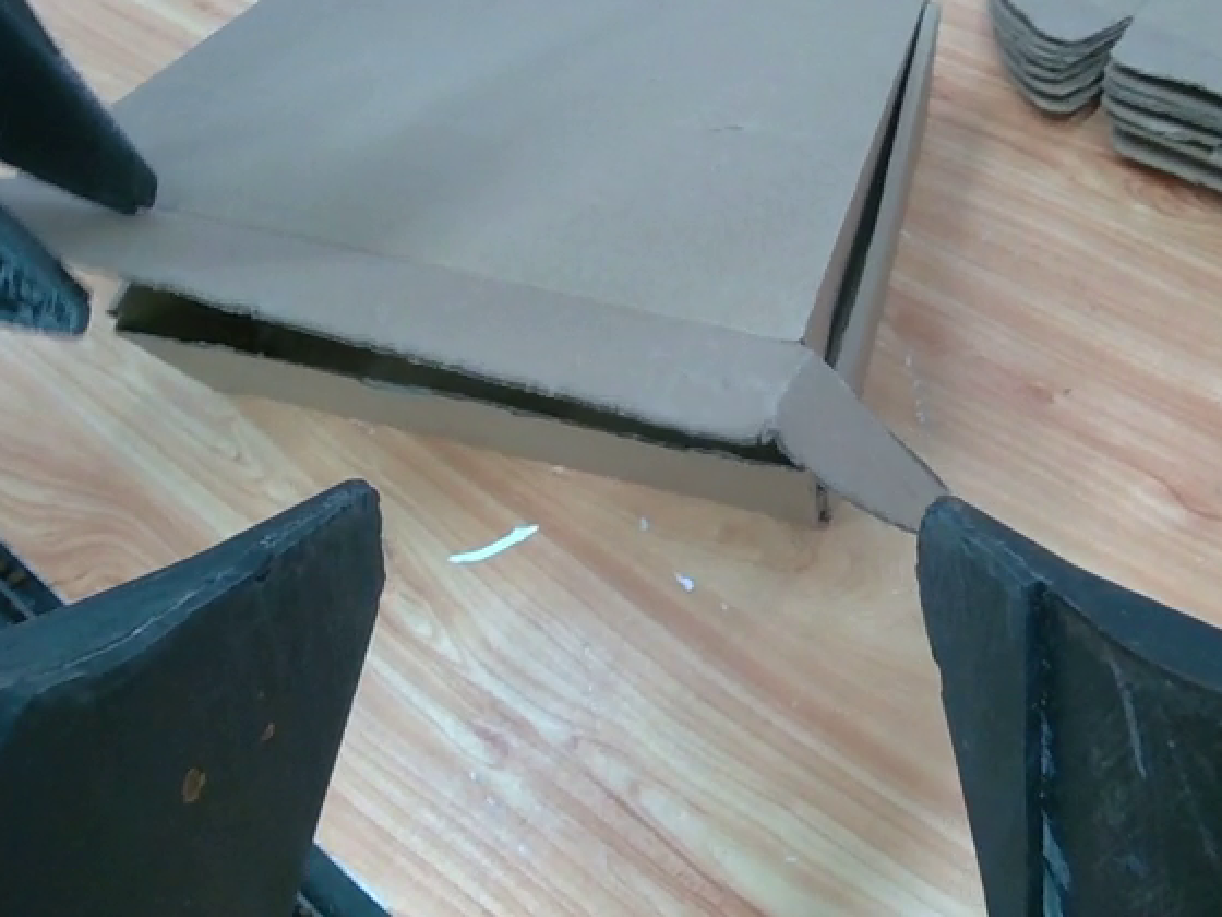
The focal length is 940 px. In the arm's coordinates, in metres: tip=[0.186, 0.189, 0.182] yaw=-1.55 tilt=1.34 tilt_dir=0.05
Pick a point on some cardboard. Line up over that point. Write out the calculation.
Cardboard: at (518, 234)
Where the gripper would land: (751, 683)
Gap right in the image: about -0.049 m
Gap up in the image: about 0.102 m
Image right, in the arm's axes = (cos(yaw), sin(yaw)) = (cos(-1.55), sin(-1.55)) = (0.021, -1.000)
Image up, in the arm's axes = (-sin(yaw), cos(yaw)) = (1.000, 0.021)
Move = gap right * image right + gap up * image up = -0.049 * (0.021, -1.000) + 0.102 * (1.000, 0.021) = (0.101, 0.051) m
Goal = tip + move = (0.186, 0.189) + (0.101, 0.051) = (0.287, 0.240) m
Distance to move = sqrt(0.101^2 + 0.051^2) = 0.113 m
Already lined up (within 0.02 m)? 0.113 >= 0.02, so no
